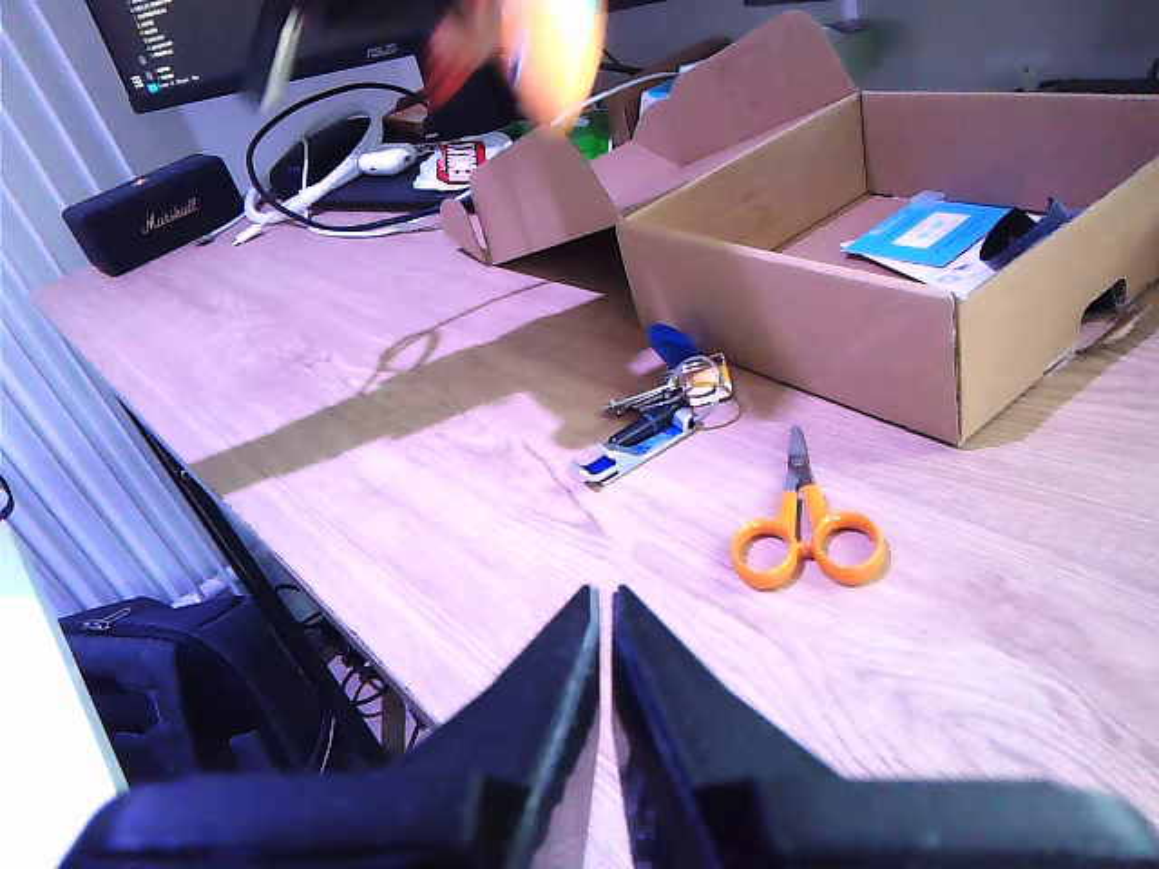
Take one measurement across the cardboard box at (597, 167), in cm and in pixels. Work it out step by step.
Real size ≈ 30.6 cm
Opposite edges: (448, 235), (837, 59)
Apparent size = √((837 − 448)² + (235 − 59)²) = 427 px
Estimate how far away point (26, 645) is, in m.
0.378
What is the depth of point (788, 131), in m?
0.489
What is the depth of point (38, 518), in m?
1.202
